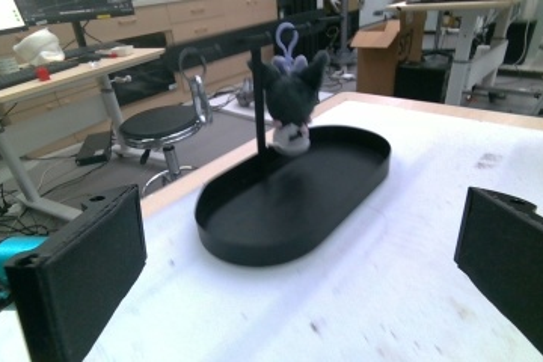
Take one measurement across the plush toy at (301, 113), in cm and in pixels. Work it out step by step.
Actual span ≈ 10.4 cm
Edges: (294, 63), (307, 147)
Span in pixels = √((307 − 294)² + (147 − 63)²) = 85 px
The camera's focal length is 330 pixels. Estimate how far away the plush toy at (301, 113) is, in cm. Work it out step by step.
Distance = focal length × actual span / span in pixels = 330 × 10.4 / 85 = 40.4 cm
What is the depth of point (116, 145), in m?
2.085
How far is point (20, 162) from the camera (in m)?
1.455
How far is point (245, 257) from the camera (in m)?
0.305
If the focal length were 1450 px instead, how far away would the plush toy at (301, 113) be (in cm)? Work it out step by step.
Distance = focal length × actual span / span in pixels = 1450 × 10.4 / 85 = 177.4 cm
